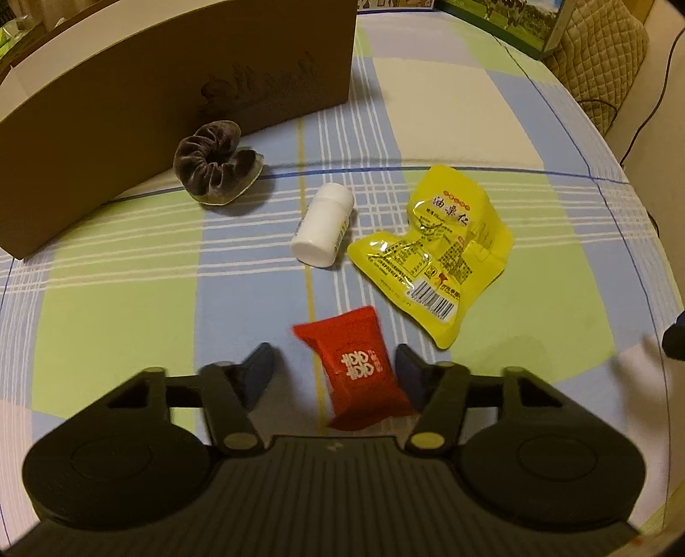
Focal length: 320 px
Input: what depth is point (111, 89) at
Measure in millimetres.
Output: 136 millimetres or so.
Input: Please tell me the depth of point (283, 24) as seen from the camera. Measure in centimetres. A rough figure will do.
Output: Estimated at 16 centimetres.
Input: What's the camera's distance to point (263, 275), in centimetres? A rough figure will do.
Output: The camera is 19 centimetres from point (263, 275).
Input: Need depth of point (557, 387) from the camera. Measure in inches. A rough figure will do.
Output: Looks like 6 inches.
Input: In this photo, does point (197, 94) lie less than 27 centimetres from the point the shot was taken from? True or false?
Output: true
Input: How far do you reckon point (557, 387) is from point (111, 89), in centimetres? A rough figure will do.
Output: Around 34 centimetres.
